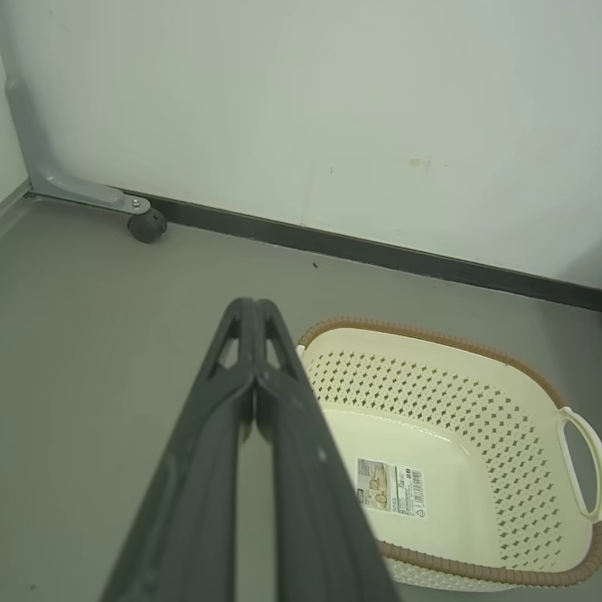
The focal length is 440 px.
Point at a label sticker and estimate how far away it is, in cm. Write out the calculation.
Location: (390, 484)
Edge pixels: (387, 511), (396, 465)
Size in the image = √((396 − 387)² + (511 − 465)²) = 47 px
Real size ≈ 5.4 cm
Depth = focal length × real size ÷ size in the image = 440 × 5.4 ÷ 47 = 50.6 cm
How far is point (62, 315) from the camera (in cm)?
63.4
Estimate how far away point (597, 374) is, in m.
0.67
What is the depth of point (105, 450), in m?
0.51
